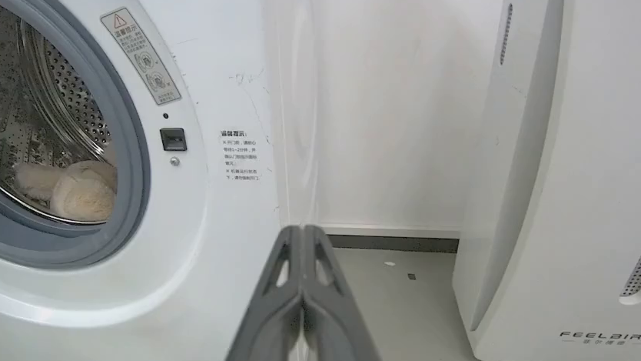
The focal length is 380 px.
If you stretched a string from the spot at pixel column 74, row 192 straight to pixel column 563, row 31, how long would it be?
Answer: 65.8 centimeters.
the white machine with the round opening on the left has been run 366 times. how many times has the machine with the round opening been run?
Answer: it's been run 366 times.
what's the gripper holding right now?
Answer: the gripper isn't holding anything.
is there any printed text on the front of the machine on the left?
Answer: yes, there is
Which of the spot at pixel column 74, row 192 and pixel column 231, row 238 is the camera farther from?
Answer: The spot at pixel column 74, row 192.
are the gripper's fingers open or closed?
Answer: they're closed
